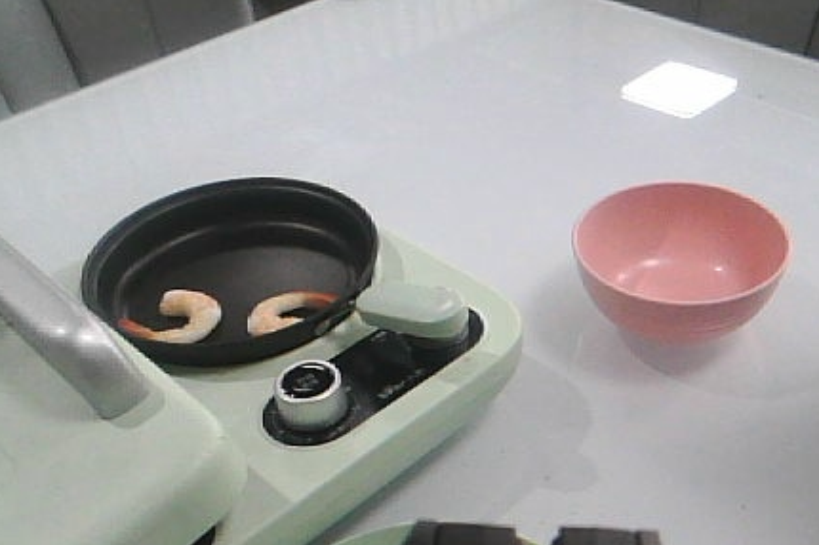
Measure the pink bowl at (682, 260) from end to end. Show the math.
Real span: about 12.6 cm
Edges: (579, 262), (785, 262)
Span in pixels = 785 - 579 = 206 px
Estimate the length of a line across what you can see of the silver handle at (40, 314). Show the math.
Real span: about 2.4 cm
Edges: (21, 335), (63, 290)
Span in pixels = sqrt((63 - 21)^2 + (335 - 290)^2) = 62 px
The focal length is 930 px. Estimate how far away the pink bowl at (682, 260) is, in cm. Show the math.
Depth = focal length * real span / span in pixels = 930 * 12.6 / 206 = 56.9 cm
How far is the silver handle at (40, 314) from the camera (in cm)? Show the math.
Depth = focal length * real span / span in pixels = 930 * 2.4 / 62 = 36.0 cm
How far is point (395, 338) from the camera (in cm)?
50.7
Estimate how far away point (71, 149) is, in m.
0.80
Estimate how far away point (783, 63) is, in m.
0.89
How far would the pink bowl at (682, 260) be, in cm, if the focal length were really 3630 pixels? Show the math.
Depth = focal length * real span / span in pixels = 3630 * 12.6 / 206 = 222.0 cm
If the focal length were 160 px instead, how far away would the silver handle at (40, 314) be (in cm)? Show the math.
Depth = focal length * real span / span in pixels = 160 * 2.4 / 62 = 6.2 cm
